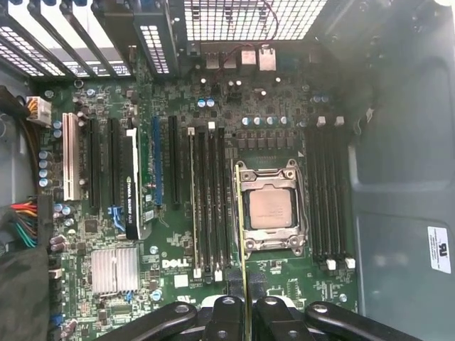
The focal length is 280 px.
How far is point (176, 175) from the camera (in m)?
0.290
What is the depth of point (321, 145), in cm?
30.5
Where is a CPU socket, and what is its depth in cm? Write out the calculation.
Pixel: (272, 195)
Endpoints: (269, 169), (276, 249)
Span in pixels = √((276 - 269)² + (249 - 169)²) = 80 px
Physical span ≈ 8.3 cm
Depth = focal length · physical span / span in pixels = 280 · 8.3 / 80 = 29.1 cm
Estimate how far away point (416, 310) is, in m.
0.219
